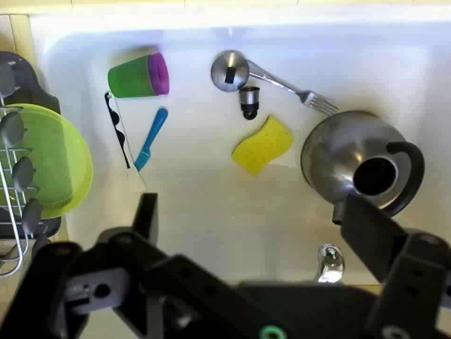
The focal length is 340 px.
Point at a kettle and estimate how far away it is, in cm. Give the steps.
Location: (337, 156)
Edges: (330, 116), (396, 214)
Span in pixels = √((396 − 330)² + (214 − 116)²) = 118 px
Real span ≈ 24.3 cm
Depth = focal length × real span / span in pixels = 340 × 24.3 / 118 = 70.0 cm
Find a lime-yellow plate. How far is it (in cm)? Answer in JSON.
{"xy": [65, 163], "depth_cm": 54.1}
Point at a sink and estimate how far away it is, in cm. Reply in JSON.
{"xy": [191, 207], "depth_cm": 78.2}
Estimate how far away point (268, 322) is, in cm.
7.2
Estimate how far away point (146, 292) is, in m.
0.096
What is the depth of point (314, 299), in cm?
9.0
